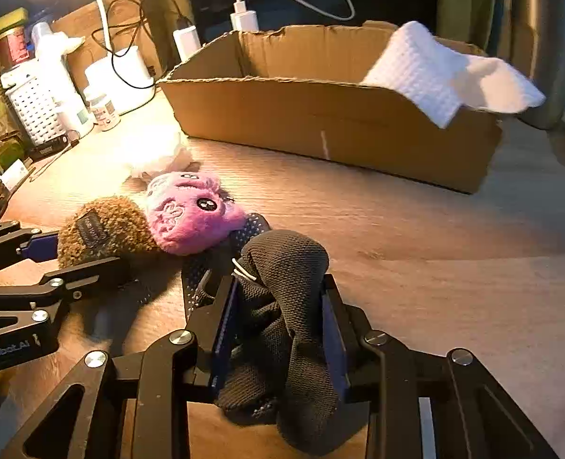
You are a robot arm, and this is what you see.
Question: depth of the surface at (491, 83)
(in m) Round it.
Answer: 0.12 metres, roughly.

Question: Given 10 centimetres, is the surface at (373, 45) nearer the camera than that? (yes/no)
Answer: No

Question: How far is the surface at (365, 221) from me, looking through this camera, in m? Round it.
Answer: I'd estimate 0.17 metres.

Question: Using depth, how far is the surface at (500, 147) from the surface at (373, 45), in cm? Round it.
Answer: Around 15 centimetres, point to point.

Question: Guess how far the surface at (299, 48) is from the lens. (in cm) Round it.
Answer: It's roughly 25 centimetres from the lens.

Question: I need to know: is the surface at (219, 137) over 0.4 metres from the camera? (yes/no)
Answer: No

